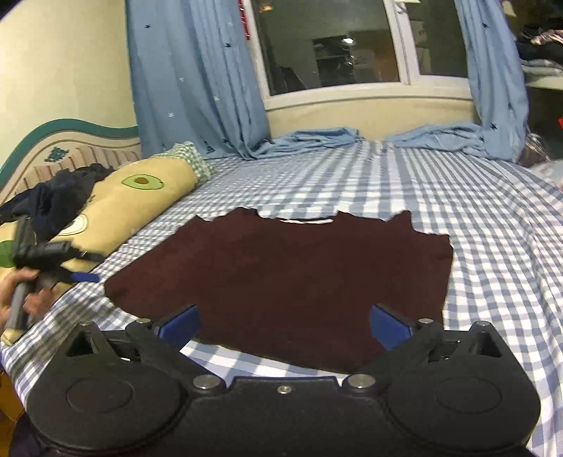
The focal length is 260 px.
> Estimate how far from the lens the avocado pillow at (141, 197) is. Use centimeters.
73.9 cm
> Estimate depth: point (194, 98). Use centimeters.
130.7 cm
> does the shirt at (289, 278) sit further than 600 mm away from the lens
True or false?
false
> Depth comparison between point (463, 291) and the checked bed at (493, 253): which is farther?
the checked bed at (493, 253)
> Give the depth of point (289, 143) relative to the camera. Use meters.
1.282 m
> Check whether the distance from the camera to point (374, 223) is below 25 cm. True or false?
false
